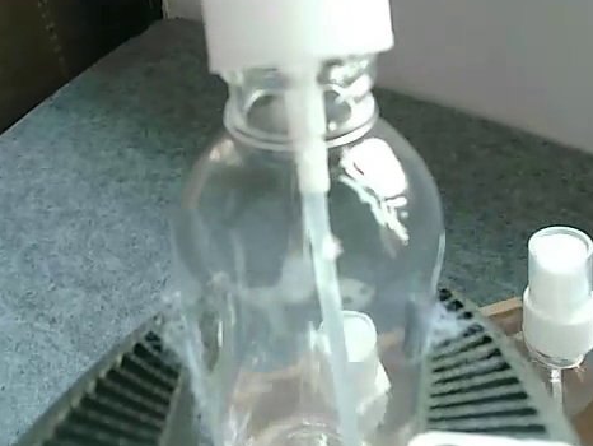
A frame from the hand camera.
[request] How far does the surface at (10, 56) lie from the point of view of this shot, in cm? Roughly is fine.
[reply] 47 centimetres
[request] Need the closer of the surface at (71, 14) and the surface at (507, 149) to the camera.
[reply] the surface at (507, 149)
[request] Tell me the distance between the camera and the surface at (112, 122). (in cm) Roughly is fine.
[reply] 46 centimetres
[request] Need to know if the surface at (411, 32) is further from the camera than the surface at (180, 24).
[reply] no
[request] Compute the depth of the surface at (82, 103) in camera coordinates. (in cm) Roughly is fine.
[reply] 47 centimetres
